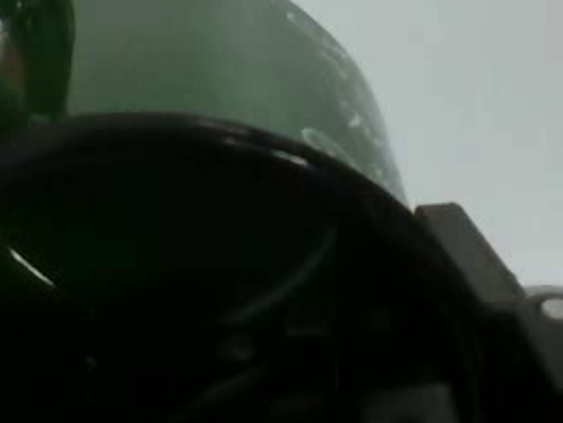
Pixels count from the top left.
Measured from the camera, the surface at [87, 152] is 0.144m away.
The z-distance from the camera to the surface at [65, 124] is 0.144m.
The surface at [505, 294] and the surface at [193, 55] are 0.052m apart.
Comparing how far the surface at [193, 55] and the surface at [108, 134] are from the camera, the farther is the surface at [193, 55].
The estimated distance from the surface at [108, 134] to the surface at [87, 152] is 0.003m.
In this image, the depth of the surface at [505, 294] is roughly 0.162m.
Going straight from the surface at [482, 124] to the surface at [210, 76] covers 0.188m.
